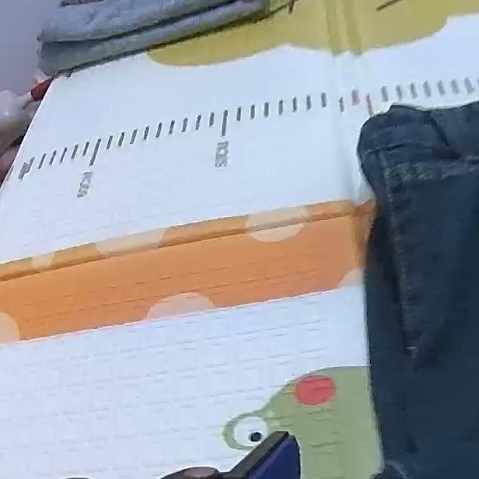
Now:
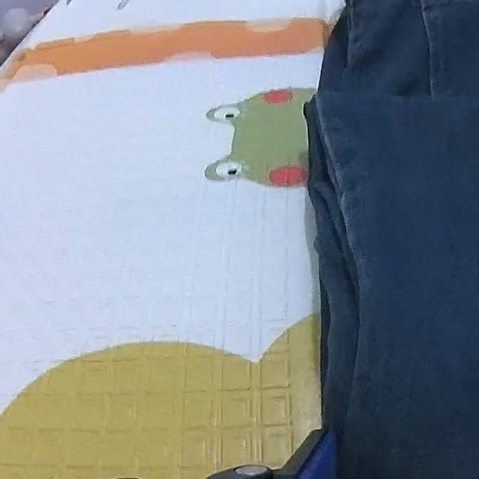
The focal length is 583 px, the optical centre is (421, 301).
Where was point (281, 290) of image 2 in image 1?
out of view
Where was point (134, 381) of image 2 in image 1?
out of view
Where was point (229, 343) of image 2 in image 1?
out of view
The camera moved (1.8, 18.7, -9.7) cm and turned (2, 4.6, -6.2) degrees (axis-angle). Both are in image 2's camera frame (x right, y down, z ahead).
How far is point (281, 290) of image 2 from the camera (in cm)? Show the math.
Match in image 1: out of view, so can't triangulate
Estimated depth ≈ 27.5 cm
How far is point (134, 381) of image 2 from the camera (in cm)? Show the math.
Match in image 1: out of view, so can't triangulate
Estimated depth ≈ 23.7 cm
